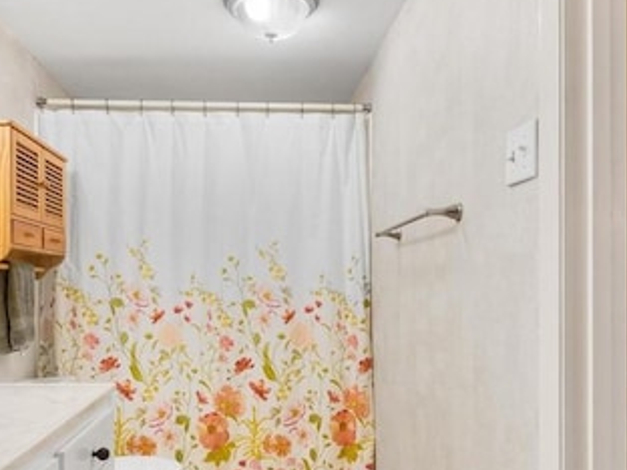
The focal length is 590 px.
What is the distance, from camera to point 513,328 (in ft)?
4.19

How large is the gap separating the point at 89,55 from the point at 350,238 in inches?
55.2

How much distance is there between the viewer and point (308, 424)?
101 inches

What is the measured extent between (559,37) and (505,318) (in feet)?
1.83

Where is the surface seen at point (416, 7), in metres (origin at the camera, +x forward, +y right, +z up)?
(2.11, 0.33, 0.74)

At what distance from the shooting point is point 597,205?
108 cm

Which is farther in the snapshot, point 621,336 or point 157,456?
point 157,456

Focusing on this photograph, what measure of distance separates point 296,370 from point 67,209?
121 cm

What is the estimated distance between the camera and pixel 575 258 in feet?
3.55

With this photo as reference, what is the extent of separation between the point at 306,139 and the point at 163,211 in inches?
28.1

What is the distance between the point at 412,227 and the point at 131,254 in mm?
1248

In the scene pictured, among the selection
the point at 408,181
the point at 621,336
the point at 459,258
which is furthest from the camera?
the point at 408,181

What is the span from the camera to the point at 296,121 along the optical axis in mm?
2728

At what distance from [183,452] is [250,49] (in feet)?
5.84

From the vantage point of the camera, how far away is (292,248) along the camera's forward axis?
8.70ft

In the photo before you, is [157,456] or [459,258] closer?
[459,258]

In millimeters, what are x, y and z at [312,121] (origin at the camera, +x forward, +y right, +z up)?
(2739, -20, 496)

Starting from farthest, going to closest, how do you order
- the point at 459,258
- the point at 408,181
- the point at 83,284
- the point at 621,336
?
1. the point at 83,284
2. the point at 408,181
3. the point at 459,258
4. the point at 621,336

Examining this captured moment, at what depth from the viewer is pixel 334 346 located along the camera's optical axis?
8.56 ft

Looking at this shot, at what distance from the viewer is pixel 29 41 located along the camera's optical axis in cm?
244

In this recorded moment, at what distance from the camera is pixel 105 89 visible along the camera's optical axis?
305 cm

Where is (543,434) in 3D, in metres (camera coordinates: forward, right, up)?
(1.10, 0.42, -0.37)

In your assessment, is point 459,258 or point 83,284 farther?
point 83,284
